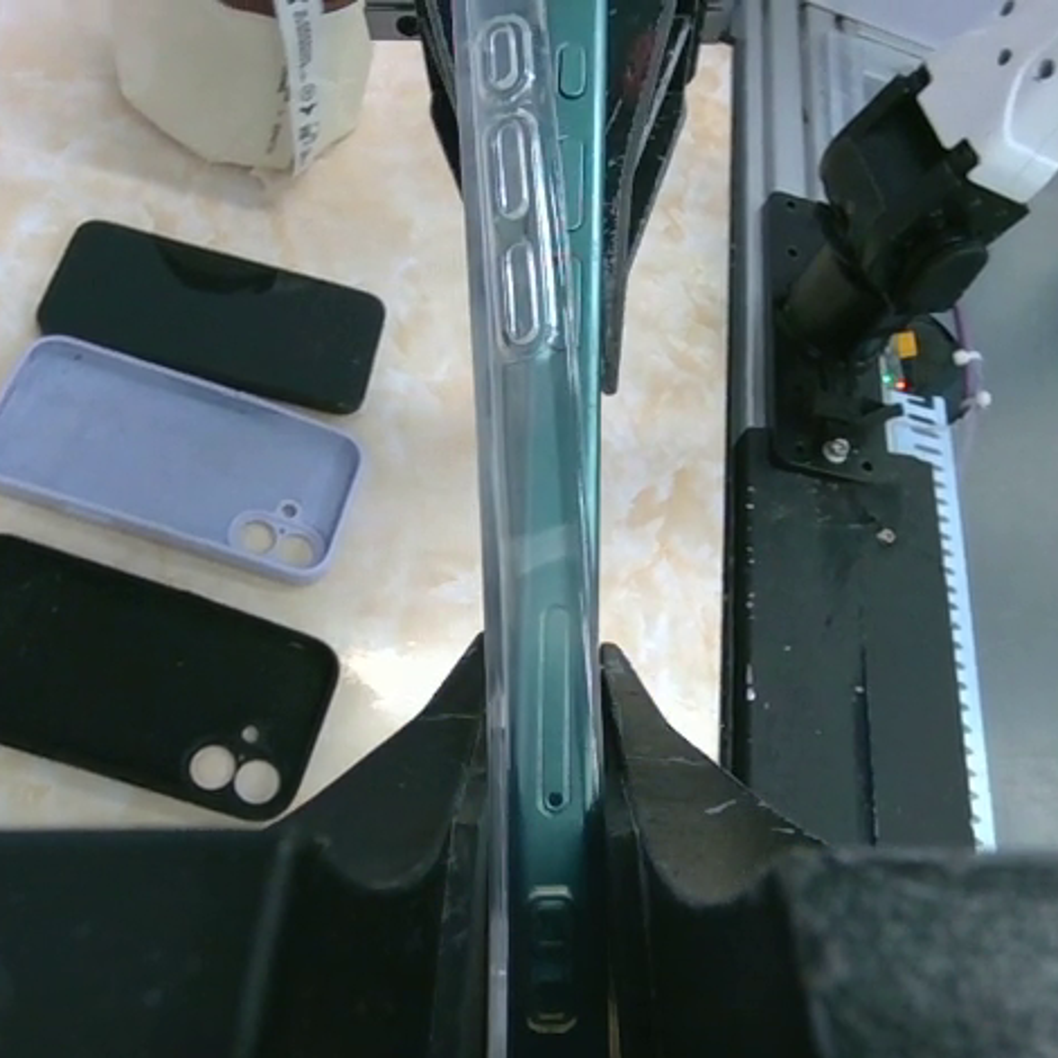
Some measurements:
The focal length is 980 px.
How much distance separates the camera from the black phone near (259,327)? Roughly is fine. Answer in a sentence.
The camera is separated from the black phone near (259,327) by 46 centimetres.
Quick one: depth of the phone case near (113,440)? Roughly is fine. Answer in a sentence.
Relative to the camera, the phone case near (113,440) sits at a depth of 41 centimetres.
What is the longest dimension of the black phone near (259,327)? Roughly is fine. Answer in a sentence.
Measured along its longest side, the black phone near (259,327) is about 15 centimetres.
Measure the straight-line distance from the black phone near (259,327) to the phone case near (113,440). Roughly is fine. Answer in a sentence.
A straight line from the black phone near (259,327) to the phone case near (113,440) would be 9 centimetres long.
